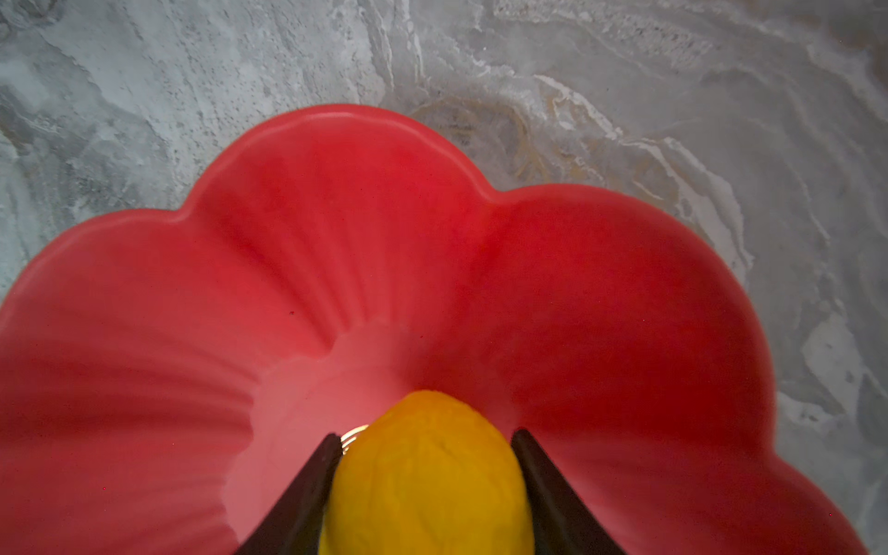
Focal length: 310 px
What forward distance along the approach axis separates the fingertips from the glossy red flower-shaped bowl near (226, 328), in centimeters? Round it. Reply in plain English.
To be level with the glossy red flower-shaped bowl near (226, 328), the gripper must still advance 4cm.
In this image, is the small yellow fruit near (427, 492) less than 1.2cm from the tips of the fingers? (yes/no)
No.
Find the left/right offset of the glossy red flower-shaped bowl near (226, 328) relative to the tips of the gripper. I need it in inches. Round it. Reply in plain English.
Relative to the jaws, the side-to-side position of the glossy red flower-shaped bowl near (226, 328) is 3in left.
